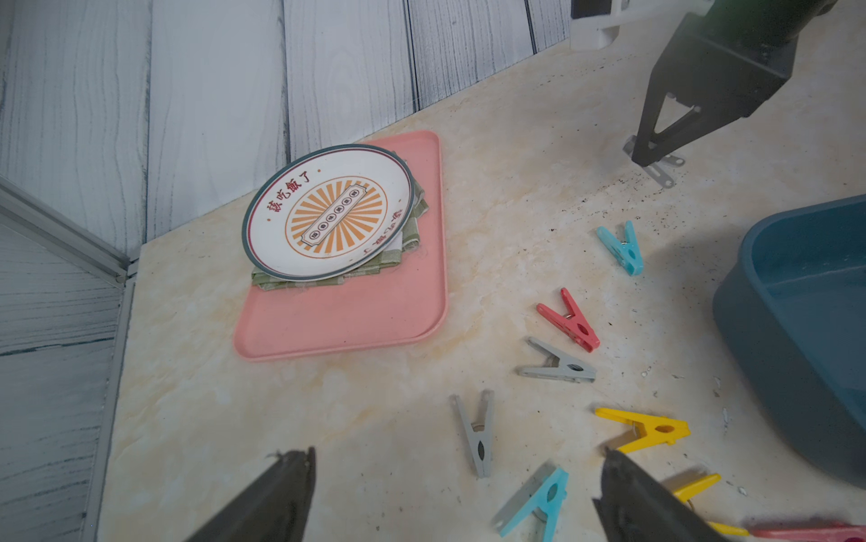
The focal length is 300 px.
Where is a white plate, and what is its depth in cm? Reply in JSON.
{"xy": [332, 207], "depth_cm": 36.1}
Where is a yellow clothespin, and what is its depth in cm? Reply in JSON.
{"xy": [660, 430], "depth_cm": 20.7}
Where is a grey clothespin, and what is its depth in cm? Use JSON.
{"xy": [479, 432], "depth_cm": 21.8}
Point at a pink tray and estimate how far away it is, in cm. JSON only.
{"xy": [386, 309], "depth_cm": 29.5}
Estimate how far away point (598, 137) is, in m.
0.370
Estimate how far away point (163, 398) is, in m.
0.293
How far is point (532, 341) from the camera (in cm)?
24.8
